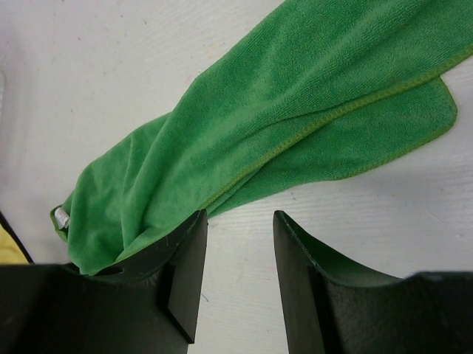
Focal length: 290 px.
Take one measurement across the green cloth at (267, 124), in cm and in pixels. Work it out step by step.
True span: about 11.3 cm
Edge pixels: (237, 43), (291, 186)
Span in the image = sqrt((291 - 237)^2 + (186 - 43)^2) = 153 px
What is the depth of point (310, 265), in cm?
7.8
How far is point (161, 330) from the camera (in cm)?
6.8
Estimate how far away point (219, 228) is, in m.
0.284
